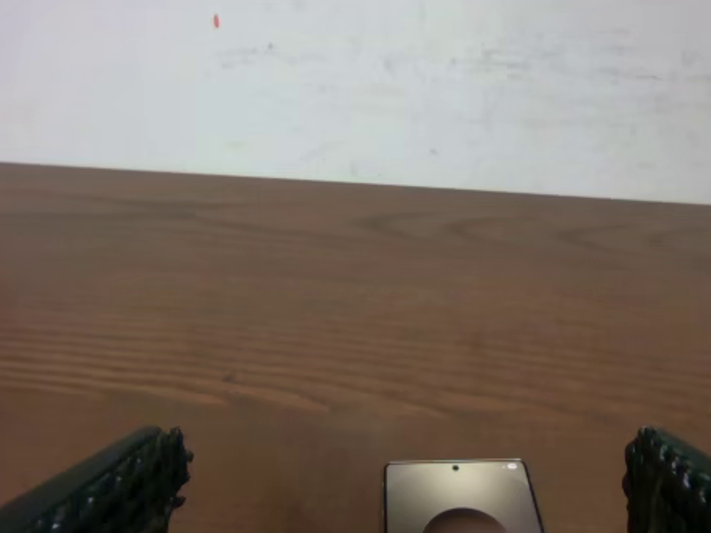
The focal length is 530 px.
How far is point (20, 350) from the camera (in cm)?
34.6
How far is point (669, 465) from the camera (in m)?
0.084
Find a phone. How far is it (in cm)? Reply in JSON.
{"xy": [459, 504], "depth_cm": 25.7}
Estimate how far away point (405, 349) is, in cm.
37.1
